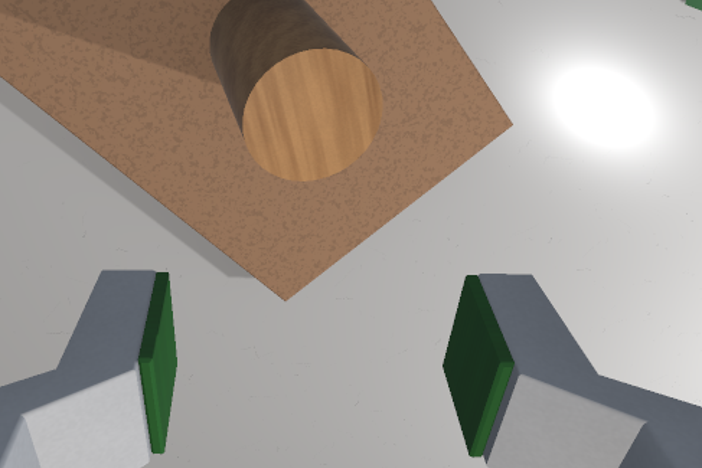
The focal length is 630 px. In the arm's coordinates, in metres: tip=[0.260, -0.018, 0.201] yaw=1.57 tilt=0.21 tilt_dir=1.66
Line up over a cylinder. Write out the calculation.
Cylinder: at (293, 85)
Spot straight below the gripper: (193, 21)
Error right in the picture ≈ 0.022 m
Error up in the picture ≈ 0.002 m
Picture right, in the arm's axes = (cos(yaw), sin(yaw)) = (cos(1.57), sin(1.57)) = (0.001, 1.000)
Picture up, in the arm's axes = (-sin(yaw), cos(yaw)) = (-1.000, 0.001)
Move = error right × picture right + error up × picture up = 0.022 × (0.001, 1.000) + 0.002 × (-1.000, 0.001) = (-0.002, 0.022) m
Goal = tip + move = (0.260, -0.018) + (-0.002, 0.022) = (0.258, 0.004) m
Distance to move = √((-0.002)² + 0.022²) = 0.022 m
Already lined up (within 0.02 m)? 0.022 ≥ 0.02, so no
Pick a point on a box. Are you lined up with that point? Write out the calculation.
Box: at (147, 13)
Spot straight below the gripper: (193, 21)
Error right in the picture ≈ -0.018 m
Error up in the picture ≈ 0.004 m
Picture right, in the arm's axes = (cos(yaw), sin(yaw)) = (cos(1.57), sin(1.57)) = (0.001, 1.000)
Picture up, in the arm's axes = (-sin(yaw), cos(yaw)) = (-1.000, 0.001)
Move = error right × picture right + error up × picture up = -0.018 × (0.001, 1.000) + 0.004 × (-1.000, 0.001) = (-0.004, -0.018) m
Goal = tip + move = (0.260, -0.018) + (-0.004, -0.018) = (0.256, -0.036) m
Distance to move = √((-0.004)² + (-0.018)²) = 0.018 m
Lined up (within 0.02 m)? 0.018 < 0.02, so yes
